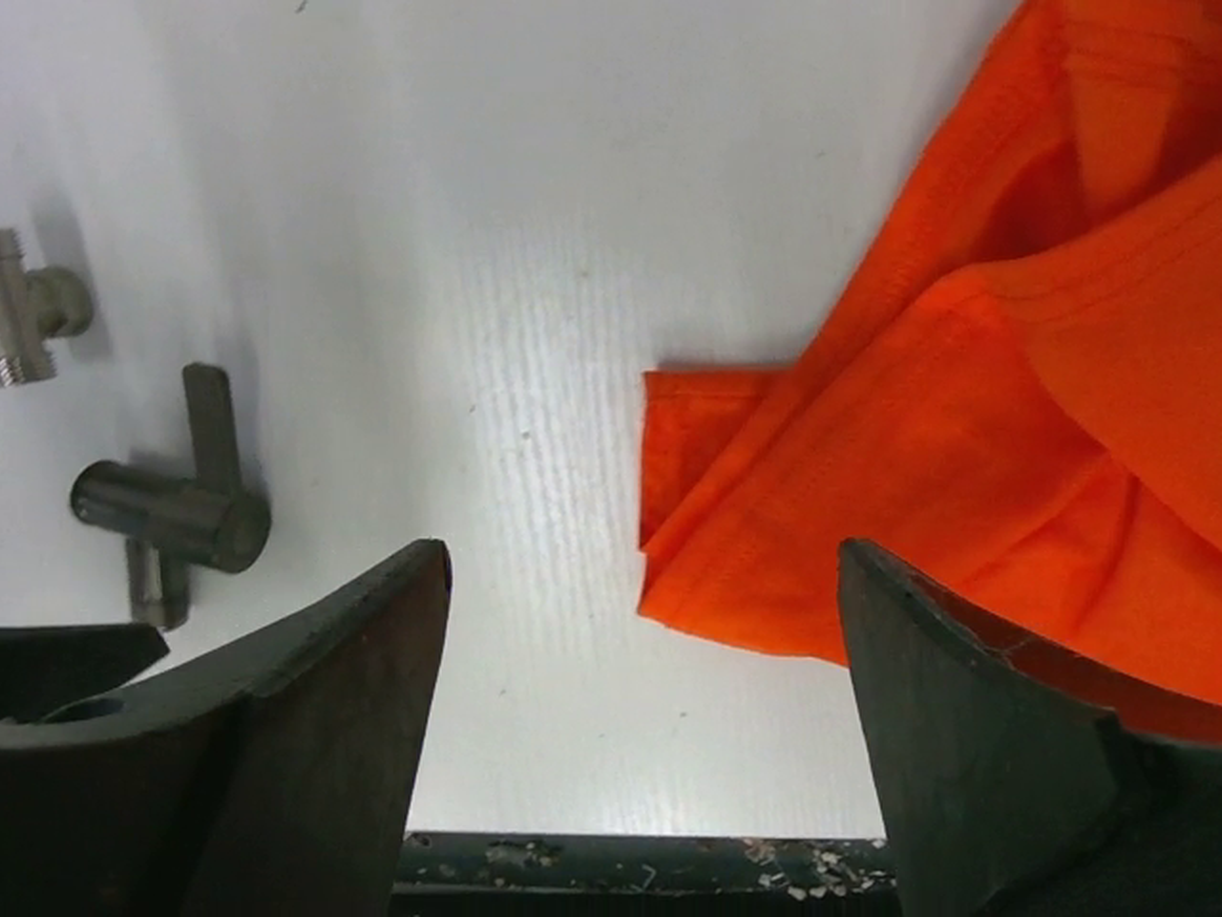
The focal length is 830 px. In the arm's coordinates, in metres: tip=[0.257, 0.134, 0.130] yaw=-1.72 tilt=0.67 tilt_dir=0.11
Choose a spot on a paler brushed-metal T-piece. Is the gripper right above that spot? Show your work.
Paler brushed-metal T-piece: at (6, 306)
Going straight down, the gripper lands at: (716, 428)
Error right in the image ≈ -0.237 m
Error up in the image ≈ 0.037 m
Image right, in the arm's axes = (cos(yaw), sin(yaw)) = (cos(-1.72), sin(-1.72)) = (-0.149, -0.989)
Image up, in the arm's axes = (-sin(yaw), cos(yaw)) = (0.989, -0.149)
Move = error right · image right + error up · image up = -0.237 · (-0.149, -0.989) + 0.037 · (0.989, -0.149) = (0.072, 0.229) m
Goal = tip + move = (0.257, 0.134) + (0.072, 0.229) = (0.329, 0.363) m
Distance to move = √(0.072² + 0.229²) = 0.240 m
Lined up (within 0.02 m)? 0.240 ≥ 0.02, so no
